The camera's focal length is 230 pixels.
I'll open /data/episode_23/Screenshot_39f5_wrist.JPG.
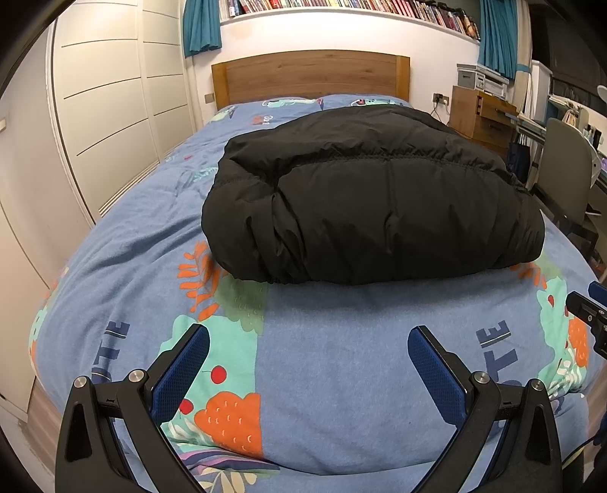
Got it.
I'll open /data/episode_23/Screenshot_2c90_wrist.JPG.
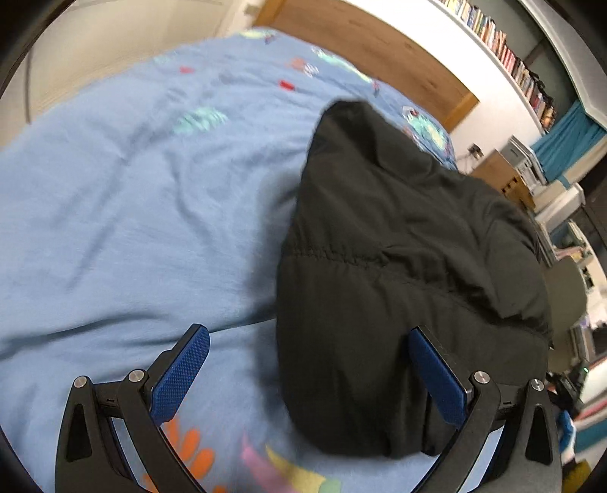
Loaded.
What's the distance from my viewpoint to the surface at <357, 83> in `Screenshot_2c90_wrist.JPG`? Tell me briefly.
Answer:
The depth is 807 millimetres.
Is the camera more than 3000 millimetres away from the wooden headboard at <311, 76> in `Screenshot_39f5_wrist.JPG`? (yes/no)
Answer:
no
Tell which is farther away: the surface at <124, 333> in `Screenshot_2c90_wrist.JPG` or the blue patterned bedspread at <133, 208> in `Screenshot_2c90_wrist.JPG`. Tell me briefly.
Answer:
The blue patterned bedspread at <133, 208> in `Screenshot_2c90_wrist.JPG` is more distant.
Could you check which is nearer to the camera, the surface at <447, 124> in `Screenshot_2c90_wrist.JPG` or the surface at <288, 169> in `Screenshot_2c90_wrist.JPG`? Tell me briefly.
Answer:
The closer one is the surface at <288, 169> in `Screenshot_2c90_wrist.JPG`.
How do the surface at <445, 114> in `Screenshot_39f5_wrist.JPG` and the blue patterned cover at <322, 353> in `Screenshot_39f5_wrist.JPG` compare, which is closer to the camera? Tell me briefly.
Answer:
Looks like the blue patterned cover at <322, 353> in `Screenshot_39f5_wrist.JPG`.
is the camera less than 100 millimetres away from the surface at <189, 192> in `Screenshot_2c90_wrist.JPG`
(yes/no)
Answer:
no
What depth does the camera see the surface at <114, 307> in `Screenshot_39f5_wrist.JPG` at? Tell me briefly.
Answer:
Close to 277 millimetres.
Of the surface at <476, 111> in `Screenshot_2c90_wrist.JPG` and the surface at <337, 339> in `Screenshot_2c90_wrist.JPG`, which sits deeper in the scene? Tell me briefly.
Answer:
The more distant is the surface at <476, 111> in `Screenshot_2c90_wrist.JPG`.
